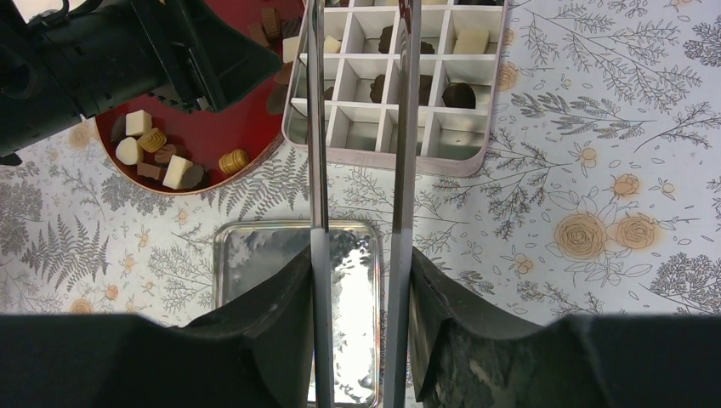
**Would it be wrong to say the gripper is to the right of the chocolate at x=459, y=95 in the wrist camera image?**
Yes.

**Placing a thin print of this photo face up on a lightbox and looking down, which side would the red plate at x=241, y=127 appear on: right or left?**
Left.

